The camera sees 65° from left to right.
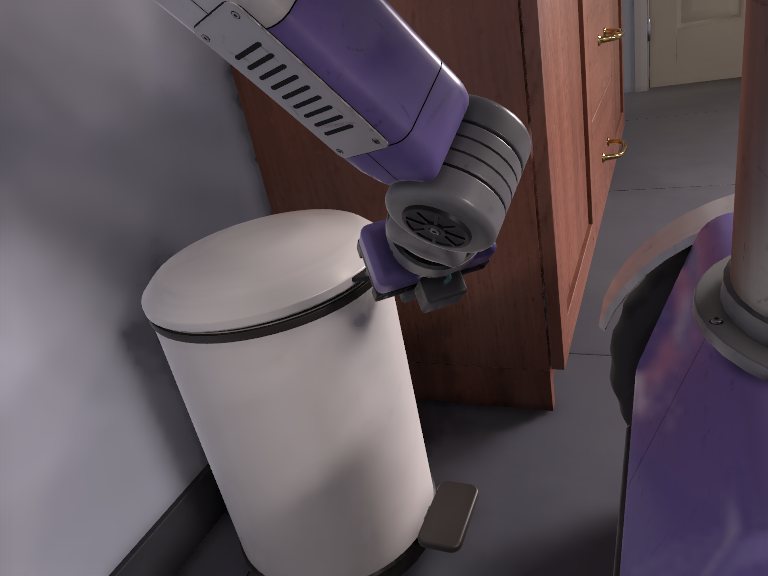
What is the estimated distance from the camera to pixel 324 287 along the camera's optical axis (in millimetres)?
521

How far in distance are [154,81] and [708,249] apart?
61.1cm

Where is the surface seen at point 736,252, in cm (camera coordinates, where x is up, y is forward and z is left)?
(2.0, 33.3, -19.4)

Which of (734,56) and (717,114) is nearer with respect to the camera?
(717,114)

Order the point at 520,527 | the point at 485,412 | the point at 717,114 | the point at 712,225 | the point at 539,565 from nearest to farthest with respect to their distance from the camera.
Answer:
the point at 712,225
the point at 539,565
the point at 520,527
the point at 485,412
the point at 717,114

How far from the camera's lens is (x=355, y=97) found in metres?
0.28

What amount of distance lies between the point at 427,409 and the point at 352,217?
41.4 cm

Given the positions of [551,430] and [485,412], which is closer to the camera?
[551,430]

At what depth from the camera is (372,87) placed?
0.28 m

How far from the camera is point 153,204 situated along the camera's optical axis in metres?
0.71

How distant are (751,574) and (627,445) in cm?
34.6

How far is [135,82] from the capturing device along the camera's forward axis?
0.69m

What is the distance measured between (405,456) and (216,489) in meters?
0.30

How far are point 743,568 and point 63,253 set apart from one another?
0.61m

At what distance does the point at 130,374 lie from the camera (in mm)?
683

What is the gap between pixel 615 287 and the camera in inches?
24.51

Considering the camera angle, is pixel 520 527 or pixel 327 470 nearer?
pixel 327 470

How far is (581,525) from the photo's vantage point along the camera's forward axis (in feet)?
2.27

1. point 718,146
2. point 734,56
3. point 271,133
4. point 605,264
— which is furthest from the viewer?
point 734,56

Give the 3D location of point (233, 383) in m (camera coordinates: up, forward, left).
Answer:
(-0.085, 0.539, 0.134)

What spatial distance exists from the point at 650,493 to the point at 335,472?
302mm

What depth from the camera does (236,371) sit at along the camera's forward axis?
0.53 metres

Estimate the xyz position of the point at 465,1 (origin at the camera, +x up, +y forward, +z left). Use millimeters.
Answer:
(315, 665, -90)
